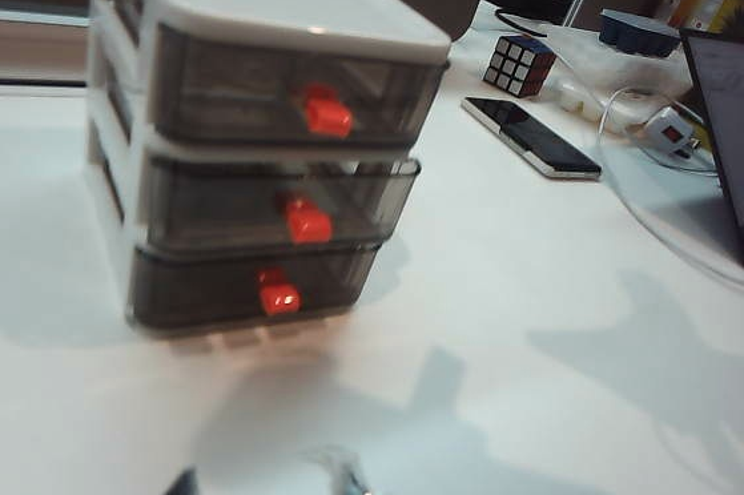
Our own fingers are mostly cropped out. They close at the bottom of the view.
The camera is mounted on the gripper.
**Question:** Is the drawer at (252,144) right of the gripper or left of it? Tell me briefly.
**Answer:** Left for the drawer.

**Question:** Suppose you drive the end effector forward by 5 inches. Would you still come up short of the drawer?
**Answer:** Yes

